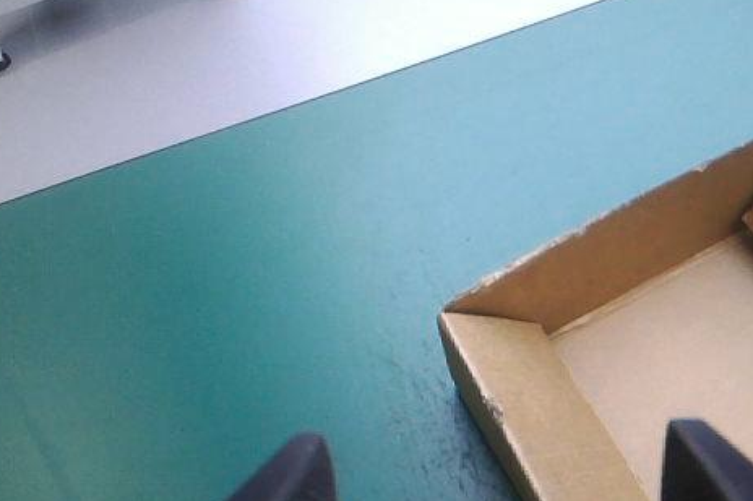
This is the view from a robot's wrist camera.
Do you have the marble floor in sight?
no

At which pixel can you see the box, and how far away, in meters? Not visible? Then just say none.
(706, 347), 0.529 metres

